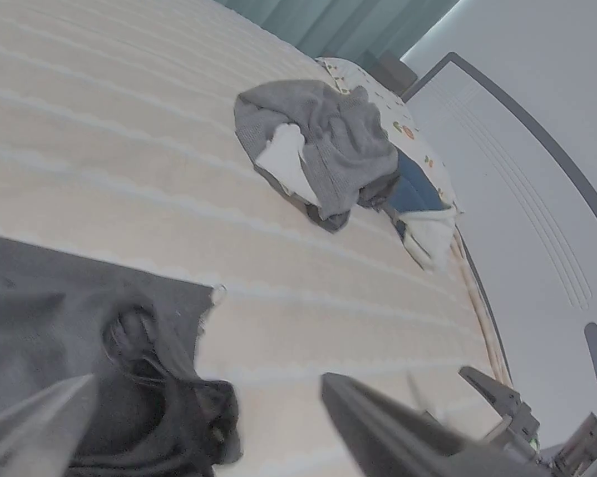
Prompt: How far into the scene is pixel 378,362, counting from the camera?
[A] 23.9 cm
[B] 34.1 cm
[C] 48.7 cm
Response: B

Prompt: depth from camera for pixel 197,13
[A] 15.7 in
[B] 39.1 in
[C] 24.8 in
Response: C

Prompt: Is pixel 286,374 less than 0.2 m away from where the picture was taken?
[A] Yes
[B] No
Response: B

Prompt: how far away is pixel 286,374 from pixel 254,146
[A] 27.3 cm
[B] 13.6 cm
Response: A

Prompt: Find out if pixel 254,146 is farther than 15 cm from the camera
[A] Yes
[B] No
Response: A

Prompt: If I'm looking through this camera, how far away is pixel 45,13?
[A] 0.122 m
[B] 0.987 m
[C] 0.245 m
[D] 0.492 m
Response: C

